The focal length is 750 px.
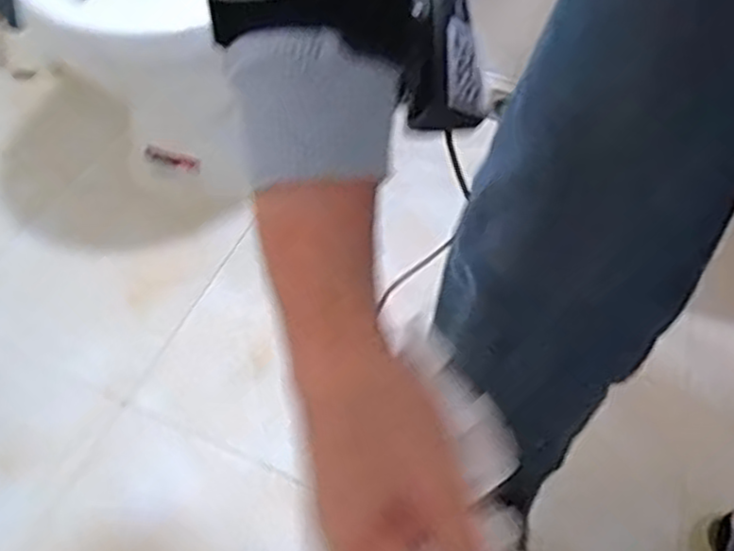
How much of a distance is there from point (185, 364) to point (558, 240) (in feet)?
2.01

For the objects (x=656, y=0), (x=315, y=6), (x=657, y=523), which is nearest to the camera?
(x=315, y=6)

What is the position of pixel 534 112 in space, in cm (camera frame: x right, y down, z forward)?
(9.3, -9.4, 43.3)

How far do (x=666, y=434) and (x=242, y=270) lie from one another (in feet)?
1.86

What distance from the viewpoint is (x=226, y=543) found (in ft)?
2.65

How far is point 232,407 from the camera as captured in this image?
3.006 feet

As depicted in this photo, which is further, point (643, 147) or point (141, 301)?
point (141, 301)

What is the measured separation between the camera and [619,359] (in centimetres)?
57.1

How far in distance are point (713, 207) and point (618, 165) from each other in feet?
0.29

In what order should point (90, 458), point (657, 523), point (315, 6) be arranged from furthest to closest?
point (657, 523), point (90, 458), point (315, 6)

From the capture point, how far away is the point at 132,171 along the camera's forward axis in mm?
1174

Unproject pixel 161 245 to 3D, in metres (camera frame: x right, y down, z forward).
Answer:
(-0.308, -0.046, 1.082)

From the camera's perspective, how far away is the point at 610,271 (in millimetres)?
490

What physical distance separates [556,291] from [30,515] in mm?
603

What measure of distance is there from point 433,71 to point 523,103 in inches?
5.44

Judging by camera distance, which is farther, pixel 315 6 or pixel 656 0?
pixel 656 0

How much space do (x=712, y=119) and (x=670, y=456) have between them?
2.085 ft

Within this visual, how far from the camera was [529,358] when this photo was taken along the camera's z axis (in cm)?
51.4

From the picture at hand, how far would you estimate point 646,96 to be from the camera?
41.2 cm

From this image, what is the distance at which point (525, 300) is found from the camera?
1.564ft

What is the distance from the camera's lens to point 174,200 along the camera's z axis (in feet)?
3.75

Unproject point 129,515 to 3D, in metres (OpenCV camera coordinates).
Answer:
(-0.257, 0.254, 0.808)

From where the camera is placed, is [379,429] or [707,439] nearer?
[379,429]
